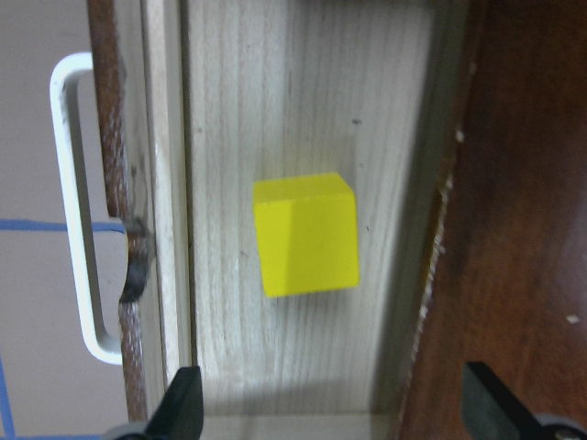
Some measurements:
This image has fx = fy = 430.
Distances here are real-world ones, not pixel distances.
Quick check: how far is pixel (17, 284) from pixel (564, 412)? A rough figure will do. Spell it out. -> Four hundred nineteen millimetres.
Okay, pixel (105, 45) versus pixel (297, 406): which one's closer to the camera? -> Pixel (105, 45).
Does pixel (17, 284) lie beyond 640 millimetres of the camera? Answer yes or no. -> No.
